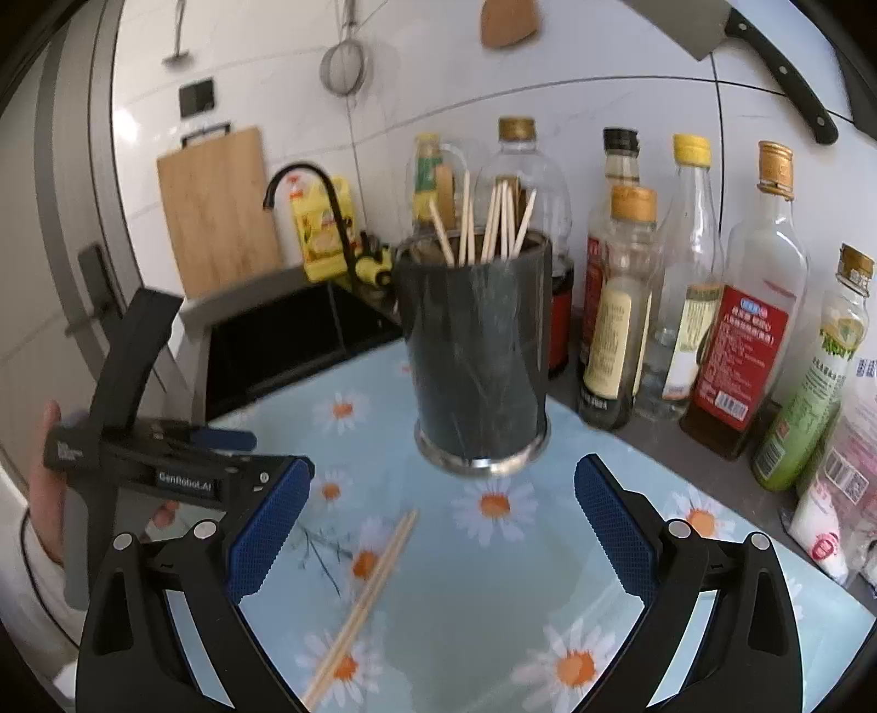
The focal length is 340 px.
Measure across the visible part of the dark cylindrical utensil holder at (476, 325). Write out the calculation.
Actual size ~ 9.4 cm
Opposite edges: (409, 353), (548, 353)
Size in pixels = 548 - 409 = 139 px
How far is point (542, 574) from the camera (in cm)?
17.5
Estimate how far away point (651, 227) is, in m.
0.18
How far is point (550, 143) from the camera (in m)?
0.31
